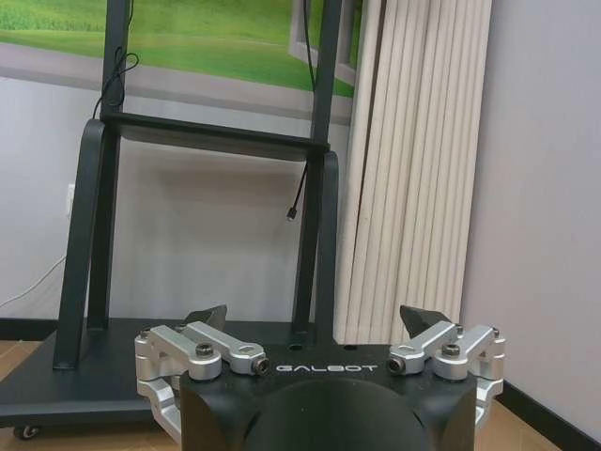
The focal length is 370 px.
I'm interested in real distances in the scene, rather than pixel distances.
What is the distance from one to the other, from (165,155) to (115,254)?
12.26 inches

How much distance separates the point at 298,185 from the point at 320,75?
315 millimetres

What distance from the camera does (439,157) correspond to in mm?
1039

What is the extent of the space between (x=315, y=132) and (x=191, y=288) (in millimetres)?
572

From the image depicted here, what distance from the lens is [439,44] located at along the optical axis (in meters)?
1.009

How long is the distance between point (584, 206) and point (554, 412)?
457mm

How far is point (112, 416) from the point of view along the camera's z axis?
24.13 inches

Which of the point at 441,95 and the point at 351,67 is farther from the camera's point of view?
the point at 351,67

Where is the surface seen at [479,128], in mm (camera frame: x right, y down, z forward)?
(544, -301, 1084)

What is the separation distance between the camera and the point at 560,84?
846 mm

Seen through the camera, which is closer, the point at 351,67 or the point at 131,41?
the point at 131,41

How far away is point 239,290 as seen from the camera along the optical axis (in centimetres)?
111.0

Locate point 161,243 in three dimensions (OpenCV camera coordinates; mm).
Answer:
(-384, 41, 1054)

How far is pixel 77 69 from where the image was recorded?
38.09 inches

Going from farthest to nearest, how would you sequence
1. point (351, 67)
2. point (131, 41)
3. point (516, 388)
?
point (351, 67) > point (131, 41) > point (516, 388)

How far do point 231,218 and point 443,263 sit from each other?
24.95 inches

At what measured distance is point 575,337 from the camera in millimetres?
774

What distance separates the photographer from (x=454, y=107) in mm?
1031

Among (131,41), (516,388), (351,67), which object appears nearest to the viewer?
(516,388)

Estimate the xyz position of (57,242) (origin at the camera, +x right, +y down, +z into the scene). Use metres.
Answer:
(-0.654, 0.037, 1.001)

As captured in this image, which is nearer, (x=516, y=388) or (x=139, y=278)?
(x=516, y=388)

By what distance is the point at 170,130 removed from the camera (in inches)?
29.82

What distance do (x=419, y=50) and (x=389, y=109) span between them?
0.184 m
